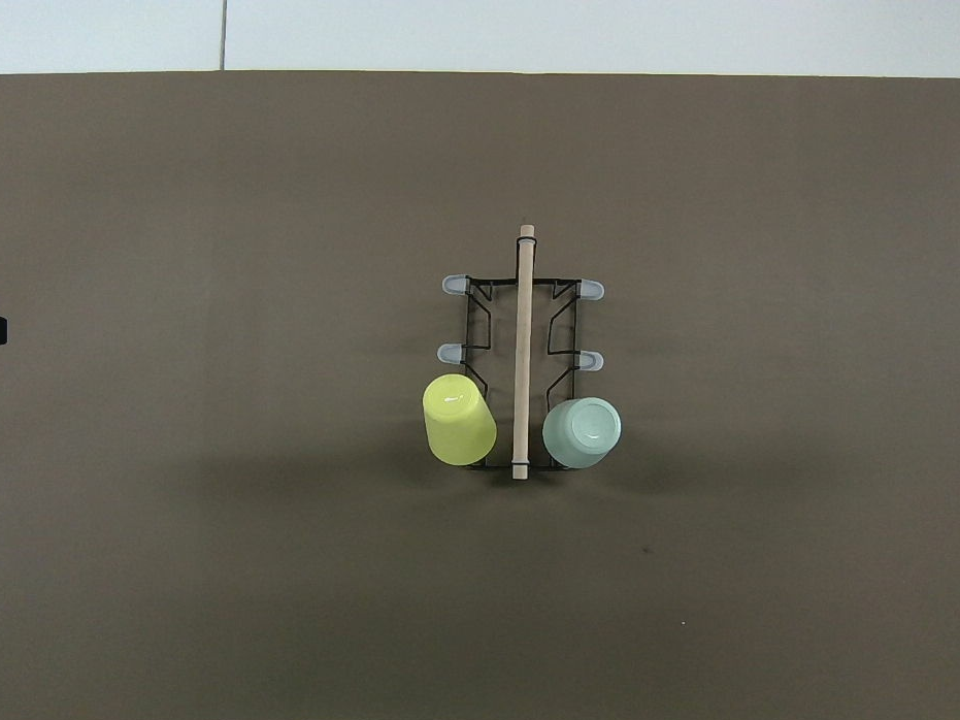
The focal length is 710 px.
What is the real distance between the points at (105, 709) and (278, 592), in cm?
23.1
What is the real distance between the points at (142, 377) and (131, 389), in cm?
2.0
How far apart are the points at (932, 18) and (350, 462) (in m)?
0.934
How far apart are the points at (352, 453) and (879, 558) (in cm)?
64.0
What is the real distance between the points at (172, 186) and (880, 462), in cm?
92.9
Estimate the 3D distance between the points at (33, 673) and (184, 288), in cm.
47.6
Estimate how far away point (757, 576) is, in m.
0.832
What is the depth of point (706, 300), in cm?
87.2
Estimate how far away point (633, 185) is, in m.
0.885
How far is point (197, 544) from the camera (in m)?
0.828
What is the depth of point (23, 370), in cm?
85.3
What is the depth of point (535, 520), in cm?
83.9
